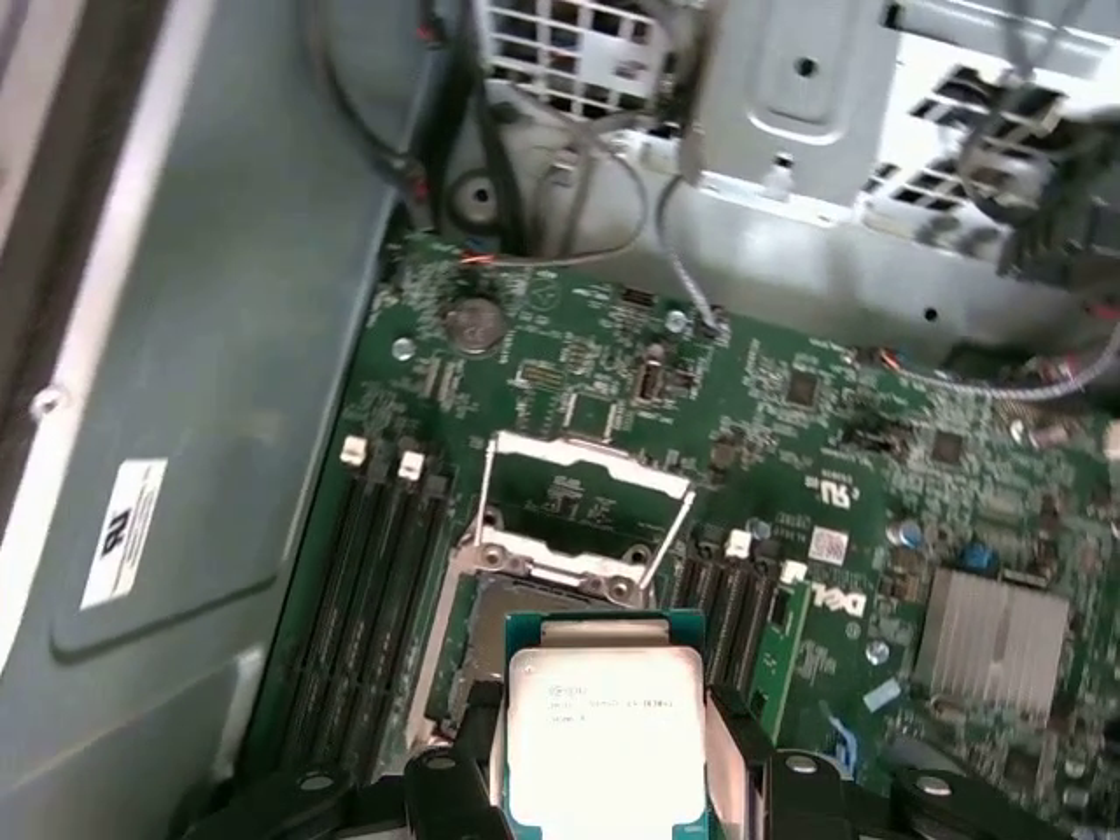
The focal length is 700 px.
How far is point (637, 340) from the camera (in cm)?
25.8
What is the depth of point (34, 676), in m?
0.125
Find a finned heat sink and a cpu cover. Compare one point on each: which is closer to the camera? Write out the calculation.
Finned heat sink: at (987, 639), depth ≈ 24.1 cm
Cpu cover: at (567, 459), depth ≈ 20.2 cm
Comparison: 20.2 < 24.1
Answer: cpu cover
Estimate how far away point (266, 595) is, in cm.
23.3
